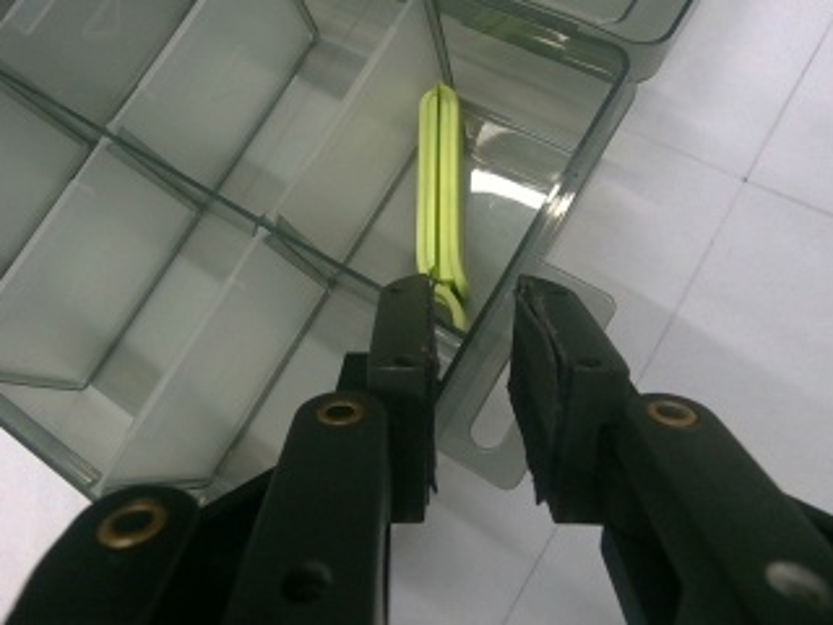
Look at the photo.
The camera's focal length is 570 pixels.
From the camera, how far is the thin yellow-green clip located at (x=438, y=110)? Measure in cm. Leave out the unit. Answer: 14.5
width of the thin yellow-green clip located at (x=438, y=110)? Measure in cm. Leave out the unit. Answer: 1.0
